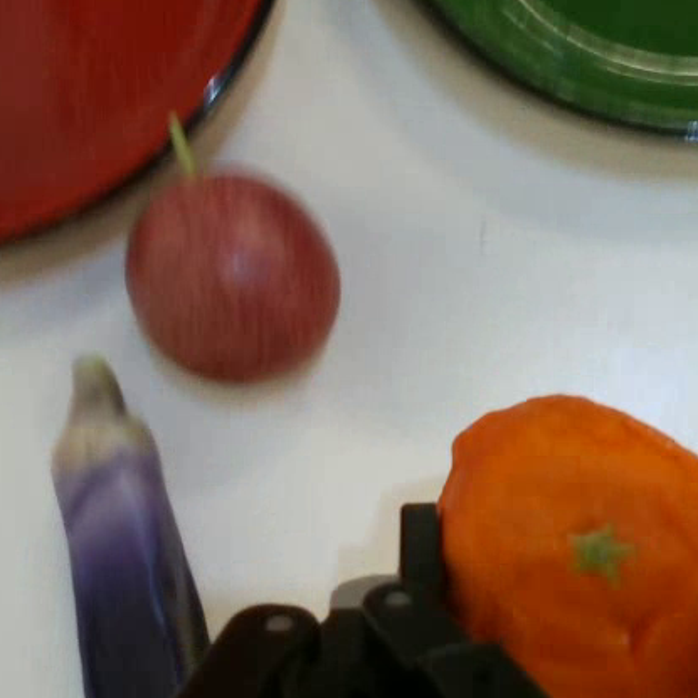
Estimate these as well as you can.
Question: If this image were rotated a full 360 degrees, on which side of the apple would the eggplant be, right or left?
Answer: left

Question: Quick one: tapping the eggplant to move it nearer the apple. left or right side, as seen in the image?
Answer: left

